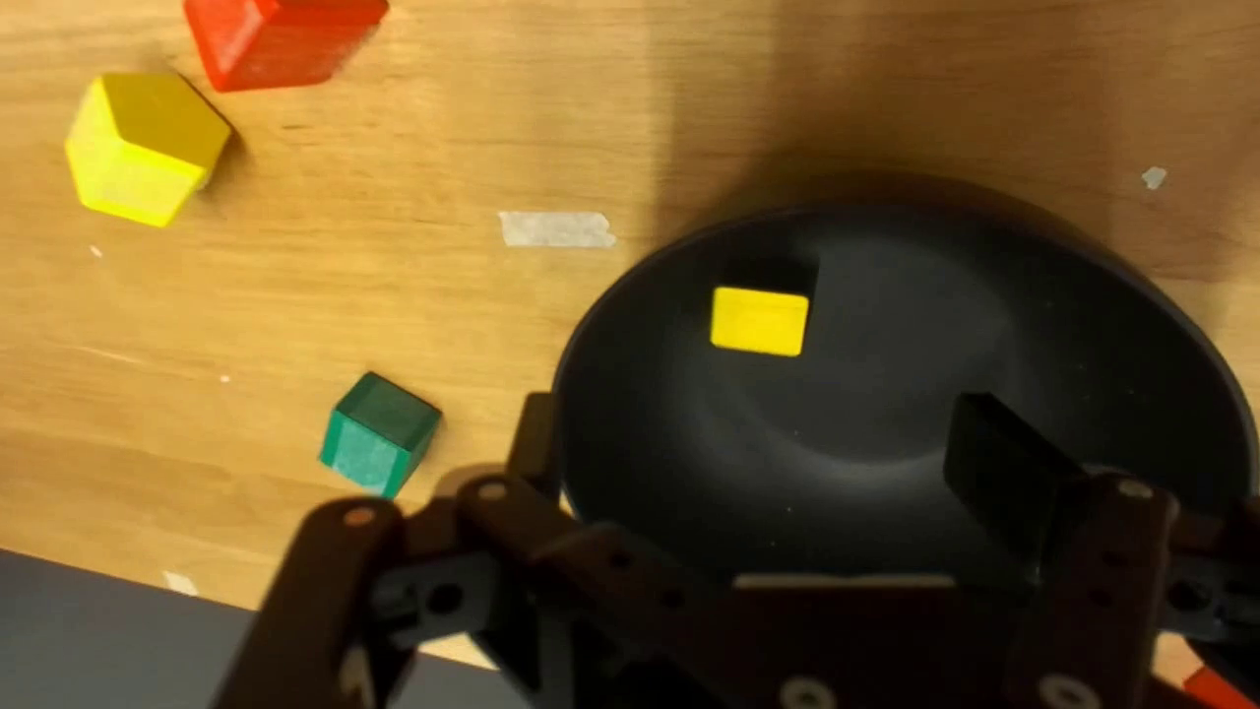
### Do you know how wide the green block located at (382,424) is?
about 40mm

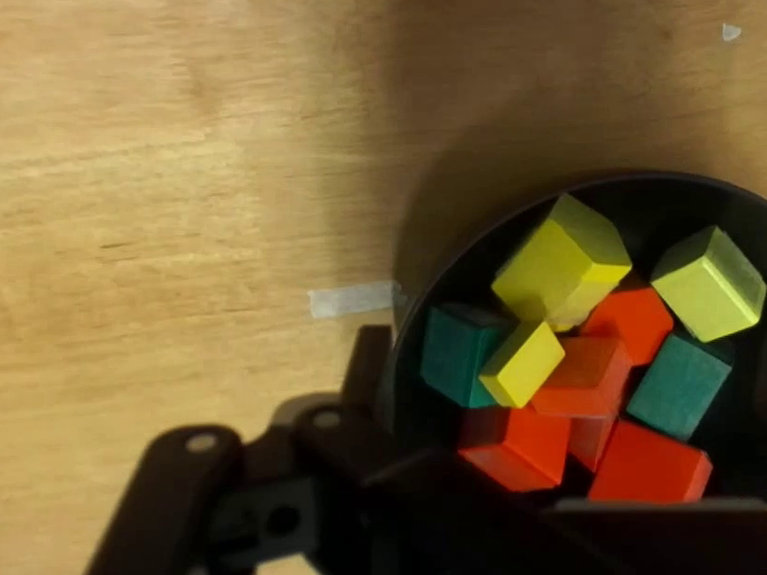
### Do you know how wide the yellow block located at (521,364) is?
about 21mm

